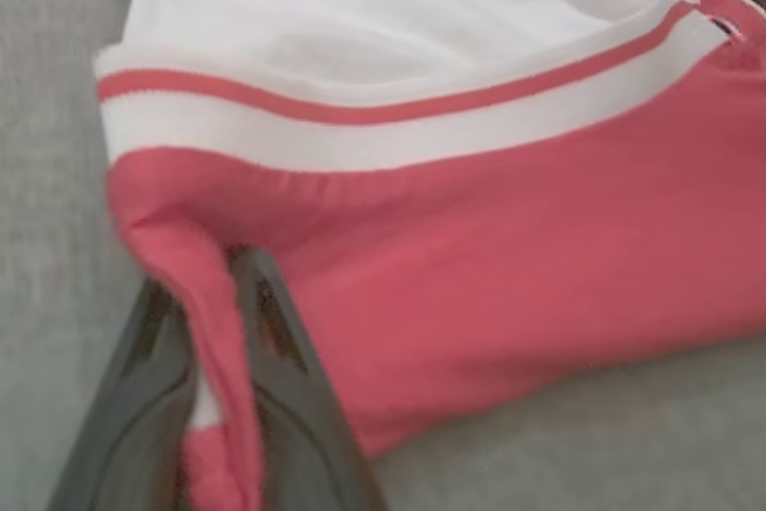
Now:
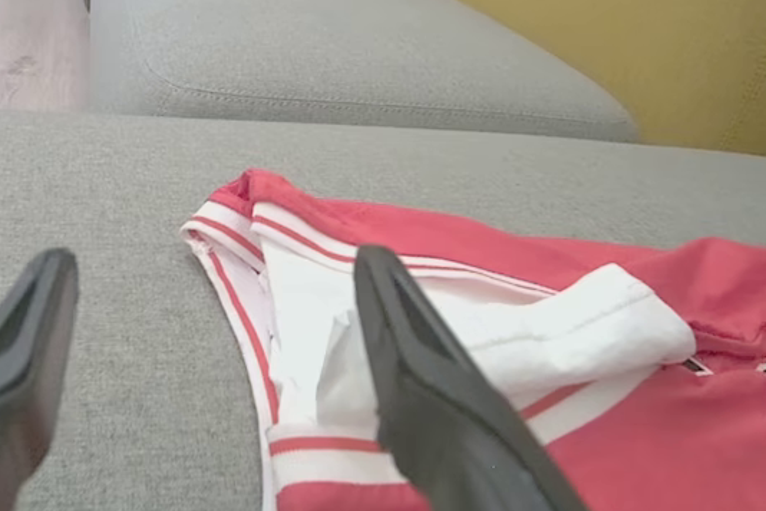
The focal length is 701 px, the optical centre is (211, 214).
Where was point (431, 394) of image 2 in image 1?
on the gripper
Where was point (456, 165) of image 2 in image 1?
out of view
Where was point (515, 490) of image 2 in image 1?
on the gripper
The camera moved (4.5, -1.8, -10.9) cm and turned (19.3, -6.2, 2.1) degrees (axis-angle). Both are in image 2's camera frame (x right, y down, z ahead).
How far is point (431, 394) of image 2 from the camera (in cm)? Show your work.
Match in image 1: it moves with the camera, so can't triangulate
Depth ≈ 7.9 cm
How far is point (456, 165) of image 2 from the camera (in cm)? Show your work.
Match in image 1: out of view, so can't triangulate
Depth ≈ 41.4 cm
